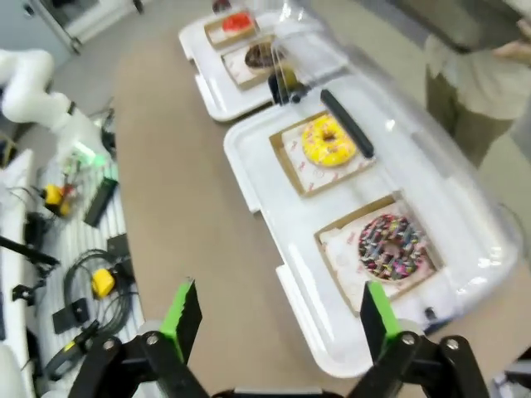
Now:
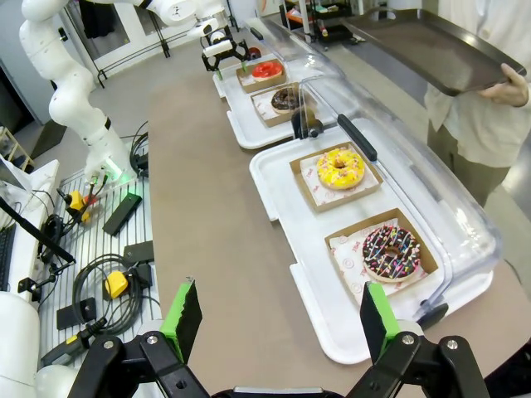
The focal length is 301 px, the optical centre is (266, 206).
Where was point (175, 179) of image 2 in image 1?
[144, 165]
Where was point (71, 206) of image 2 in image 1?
[48, 200]
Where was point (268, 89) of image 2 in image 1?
[240, 46]
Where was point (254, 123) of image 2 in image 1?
[226, 89]
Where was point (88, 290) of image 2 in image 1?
[77, 291]
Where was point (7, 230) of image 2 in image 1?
out of view
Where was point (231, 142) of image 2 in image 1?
[203, 113]
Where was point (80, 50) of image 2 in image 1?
[48, 21]
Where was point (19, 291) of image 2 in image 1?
[13, 299]
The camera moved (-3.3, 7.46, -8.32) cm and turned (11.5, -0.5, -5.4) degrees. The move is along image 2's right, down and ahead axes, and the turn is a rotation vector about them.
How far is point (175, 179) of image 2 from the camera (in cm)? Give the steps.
Match in image 1: (144, 165)
Lens distortion: too large to triangulate
Depth by eye ≈ 69.6 cm
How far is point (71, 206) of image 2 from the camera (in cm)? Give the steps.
Match in image 1: (48, 200)
Lens distortion: too large to triangulate
Depth by eye ≈ 84.0 cm
